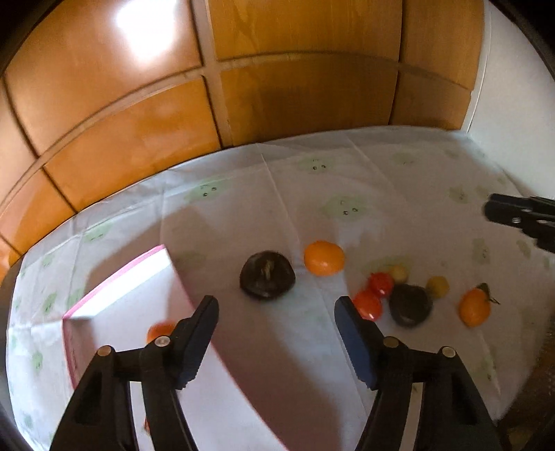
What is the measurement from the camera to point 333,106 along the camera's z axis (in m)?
0.339

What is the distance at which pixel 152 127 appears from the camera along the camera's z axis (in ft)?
0.897

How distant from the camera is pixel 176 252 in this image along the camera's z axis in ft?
0.745

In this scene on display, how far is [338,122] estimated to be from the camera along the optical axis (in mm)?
372

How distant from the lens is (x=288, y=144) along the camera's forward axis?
13.35 inches

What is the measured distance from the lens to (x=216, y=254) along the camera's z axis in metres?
0.224

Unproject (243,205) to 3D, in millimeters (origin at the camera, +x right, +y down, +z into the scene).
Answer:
(-41, -45, 262)

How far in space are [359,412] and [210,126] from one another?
42.9 centimetres

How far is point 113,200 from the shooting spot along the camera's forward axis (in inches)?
11.83

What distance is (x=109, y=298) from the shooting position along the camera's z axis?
0.603 ft

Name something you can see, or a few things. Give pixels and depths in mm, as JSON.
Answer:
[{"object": "pink-rimmed box", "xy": [117, 277], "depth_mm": 181}]

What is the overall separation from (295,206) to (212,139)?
0.686ft

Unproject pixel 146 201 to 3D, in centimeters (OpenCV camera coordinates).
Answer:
(-20.2, -6.4, 28.6)

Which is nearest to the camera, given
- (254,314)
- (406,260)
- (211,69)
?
(254,314)

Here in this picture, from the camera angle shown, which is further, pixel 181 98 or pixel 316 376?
pixel 181 98

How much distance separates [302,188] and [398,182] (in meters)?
0.153

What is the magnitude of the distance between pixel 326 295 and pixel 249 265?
0.077 meters

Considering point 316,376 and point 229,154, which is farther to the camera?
point 229,154
